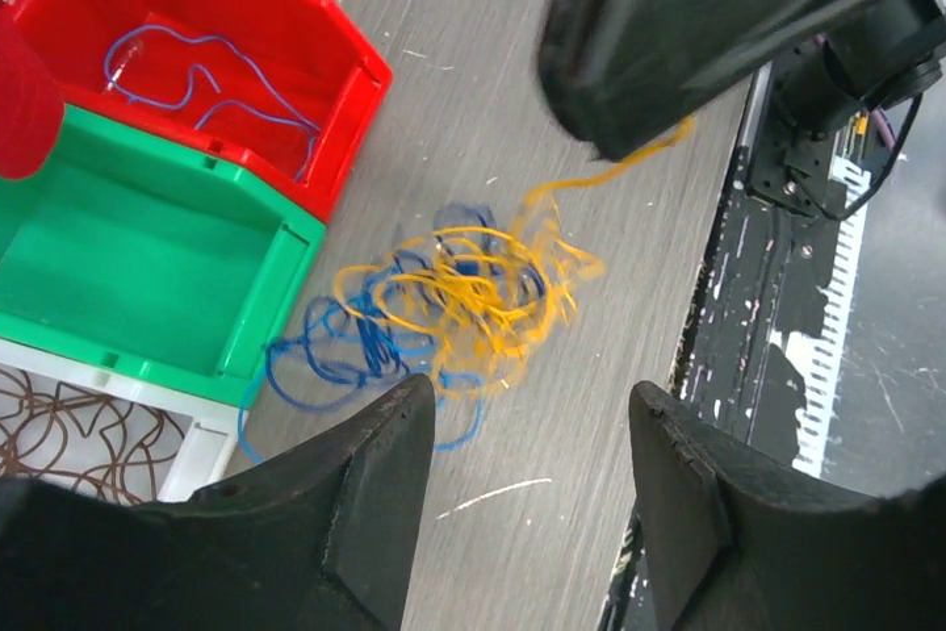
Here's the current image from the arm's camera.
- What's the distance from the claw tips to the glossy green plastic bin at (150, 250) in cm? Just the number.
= 32.6
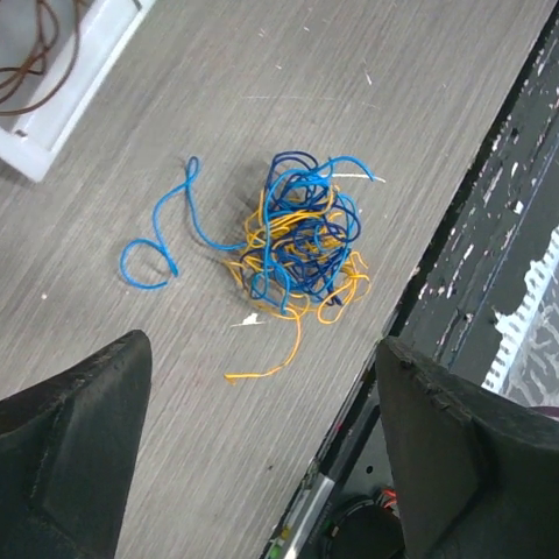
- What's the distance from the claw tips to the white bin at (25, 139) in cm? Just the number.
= 15.8
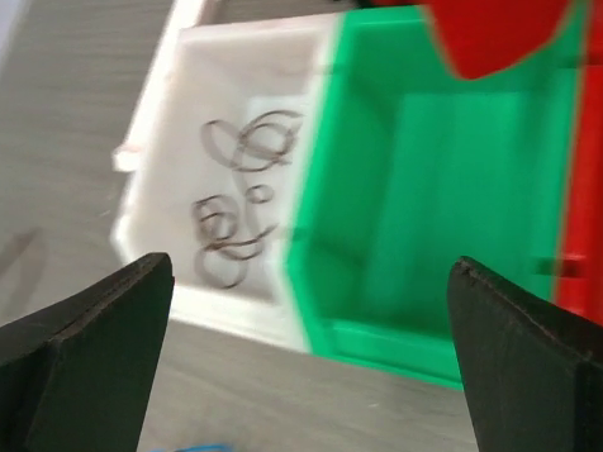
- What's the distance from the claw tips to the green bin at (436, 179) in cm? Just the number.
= 19.2
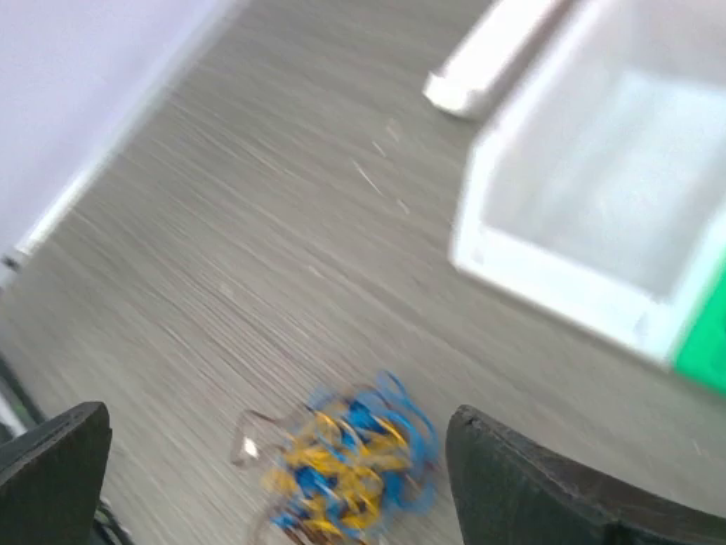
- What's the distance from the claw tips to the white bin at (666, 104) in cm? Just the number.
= 34.2
